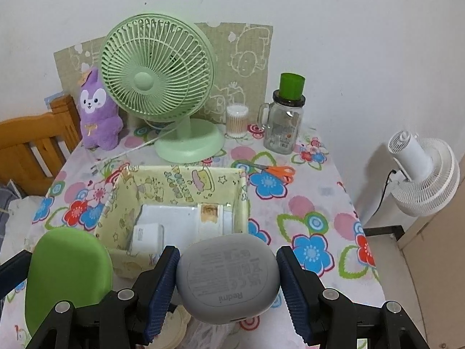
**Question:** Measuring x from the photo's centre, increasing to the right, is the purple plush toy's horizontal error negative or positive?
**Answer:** negative

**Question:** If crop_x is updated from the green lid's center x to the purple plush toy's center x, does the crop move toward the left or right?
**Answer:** left

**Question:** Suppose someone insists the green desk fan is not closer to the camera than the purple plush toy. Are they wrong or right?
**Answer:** wrong

